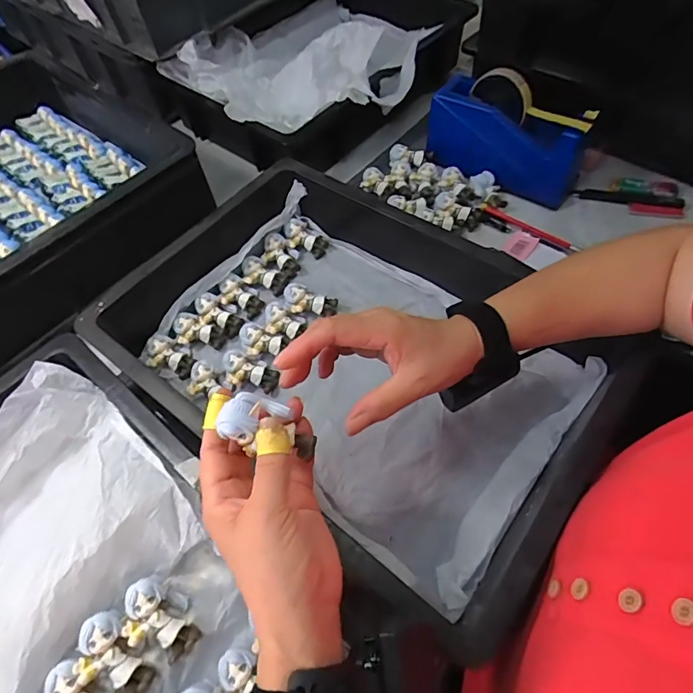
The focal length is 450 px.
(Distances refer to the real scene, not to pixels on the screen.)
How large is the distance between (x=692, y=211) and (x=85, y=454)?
67.9 cm

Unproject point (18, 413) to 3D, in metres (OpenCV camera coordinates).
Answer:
(-0.263, 0.054, 0.363)

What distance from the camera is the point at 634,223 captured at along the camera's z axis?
1.738 feet

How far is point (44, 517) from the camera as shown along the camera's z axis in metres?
0.353

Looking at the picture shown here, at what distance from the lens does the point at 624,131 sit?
51.6 centimetres

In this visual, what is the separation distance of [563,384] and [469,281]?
13.7cm

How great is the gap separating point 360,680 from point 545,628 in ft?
0.367

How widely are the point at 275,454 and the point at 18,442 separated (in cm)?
24.5

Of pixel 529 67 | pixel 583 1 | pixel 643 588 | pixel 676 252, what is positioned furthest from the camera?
pixel 529 67

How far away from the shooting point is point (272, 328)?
500mm

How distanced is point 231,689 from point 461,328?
311 mm

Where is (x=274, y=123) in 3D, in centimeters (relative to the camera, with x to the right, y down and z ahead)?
(-9.2, -28.4, 57.8)

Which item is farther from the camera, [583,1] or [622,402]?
[583,1]

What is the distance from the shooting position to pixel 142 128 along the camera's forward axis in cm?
57.6

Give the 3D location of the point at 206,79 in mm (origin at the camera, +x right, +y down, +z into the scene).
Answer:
(-199, -378, 642)

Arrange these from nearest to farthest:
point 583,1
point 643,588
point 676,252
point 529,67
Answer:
point 643,588 → point 676,252 → point 583,1 → point 529,67

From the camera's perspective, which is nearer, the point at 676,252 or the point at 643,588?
the point at 643,588

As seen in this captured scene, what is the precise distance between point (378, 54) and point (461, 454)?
54.3 cm

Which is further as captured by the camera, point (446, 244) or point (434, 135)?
point (434, 135)

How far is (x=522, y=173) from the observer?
54.2 cm

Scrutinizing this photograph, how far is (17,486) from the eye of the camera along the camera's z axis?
38.2 cm

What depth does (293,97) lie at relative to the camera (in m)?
0.658

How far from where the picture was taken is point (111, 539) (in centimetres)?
33.2
